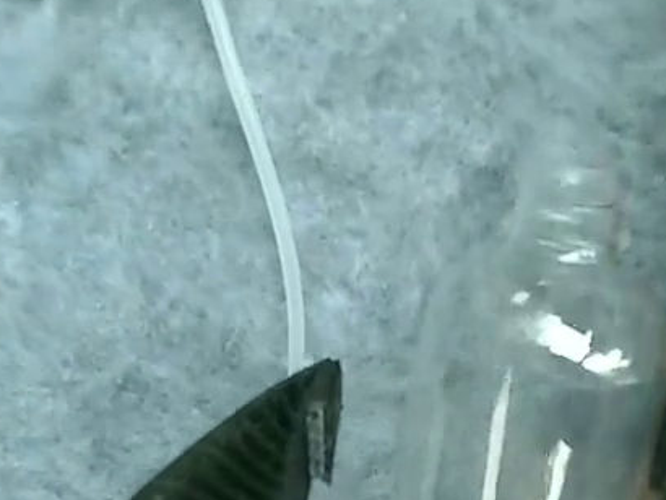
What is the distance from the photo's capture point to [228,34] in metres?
0.132

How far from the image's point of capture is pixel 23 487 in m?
0.162

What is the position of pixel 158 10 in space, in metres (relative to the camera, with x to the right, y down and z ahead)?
(-0.030, -0.042, 0.132)

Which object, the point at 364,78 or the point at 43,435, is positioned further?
the point at 43,435

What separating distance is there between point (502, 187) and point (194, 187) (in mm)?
58

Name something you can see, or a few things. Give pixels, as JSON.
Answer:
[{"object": "bottle", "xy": [531, 411]}]

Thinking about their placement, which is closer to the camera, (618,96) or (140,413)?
(618,96)

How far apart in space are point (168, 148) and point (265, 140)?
0.71 inches

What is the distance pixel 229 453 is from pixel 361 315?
1.94 inches

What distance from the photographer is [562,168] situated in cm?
13.4

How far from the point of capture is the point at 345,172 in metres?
0.138

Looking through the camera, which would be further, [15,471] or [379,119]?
[15,471]

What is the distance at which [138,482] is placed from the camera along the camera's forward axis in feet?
0.527

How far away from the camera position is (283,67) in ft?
0.437

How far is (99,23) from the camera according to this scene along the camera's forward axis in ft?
0.437

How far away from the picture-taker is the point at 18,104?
0.138 metres

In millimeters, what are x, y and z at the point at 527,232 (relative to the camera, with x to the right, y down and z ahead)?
(37, -3, 138)

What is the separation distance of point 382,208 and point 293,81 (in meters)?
0.028
